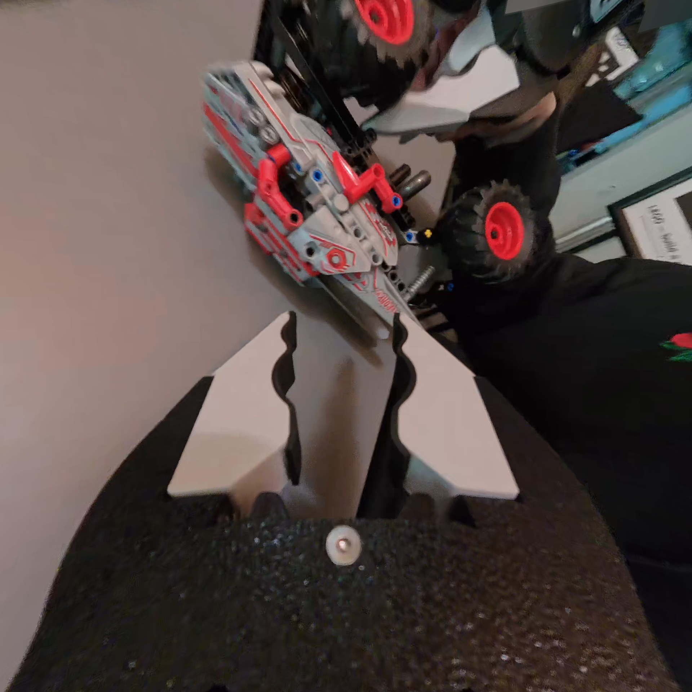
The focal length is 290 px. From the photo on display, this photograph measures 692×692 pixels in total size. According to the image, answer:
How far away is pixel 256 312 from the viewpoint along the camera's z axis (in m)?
0.167

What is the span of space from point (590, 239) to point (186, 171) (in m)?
1.054

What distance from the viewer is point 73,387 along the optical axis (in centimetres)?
10.7

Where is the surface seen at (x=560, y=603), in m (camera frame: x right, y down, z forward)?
(0.032, 0.039, 0.044)

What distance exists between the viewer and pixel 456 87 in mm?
163

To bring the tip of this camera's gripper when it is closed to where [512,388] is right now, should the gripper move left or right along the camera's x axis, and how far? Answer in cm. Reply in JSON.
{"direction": "right", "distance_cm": 15.4}

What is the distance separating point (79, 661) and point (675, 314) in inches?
14.08

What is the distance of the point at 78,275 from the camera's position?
11.7 cm

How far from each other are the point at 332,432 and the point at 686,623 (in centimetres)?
20.1

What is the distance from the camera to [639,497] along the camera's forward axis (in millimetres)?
178

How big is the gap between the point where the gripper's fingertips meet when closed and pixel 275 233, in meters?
0.056

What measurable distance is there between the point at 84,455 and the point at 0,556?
3.1 centimetres

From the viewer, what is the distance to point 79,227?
4.77 inches

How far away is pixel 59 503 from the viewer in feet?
0.318

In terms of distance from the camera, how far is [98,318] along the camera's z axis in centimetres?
11.7

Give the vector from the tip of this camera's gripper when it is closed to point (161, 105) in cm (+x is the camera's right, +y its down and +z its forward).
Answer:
(-10.3, -12.0, 0.9)

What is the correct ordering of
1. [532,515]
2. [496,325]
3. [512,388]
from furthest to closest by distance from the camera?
[496,325]
[512,388]
[532,515]

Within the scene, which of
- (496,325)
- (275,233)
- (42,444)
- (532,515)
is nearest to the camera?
(532,515)

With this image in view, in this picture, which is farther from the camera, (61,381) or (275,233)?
(275,233)

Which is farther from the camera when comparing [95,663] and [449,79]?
[449,79]

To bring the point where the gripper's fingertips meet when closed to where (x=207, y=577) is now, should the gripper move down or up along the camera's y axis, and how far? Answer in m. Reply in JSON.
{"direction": "down", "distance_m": 0.051}

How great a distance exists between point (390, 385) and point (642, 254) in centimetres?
71.4

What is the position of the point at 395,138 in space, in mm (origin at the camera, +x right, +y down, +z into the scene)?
(64, -269, 378)

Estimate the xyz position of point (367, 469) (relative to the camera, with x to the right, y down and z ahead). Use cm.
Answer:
(1.4, 8.1, 19.0)

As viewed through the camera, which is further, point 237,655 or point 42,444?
point 42,444

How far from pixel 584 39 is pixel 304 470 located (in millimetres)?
313

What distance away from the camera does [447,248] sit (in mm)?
165
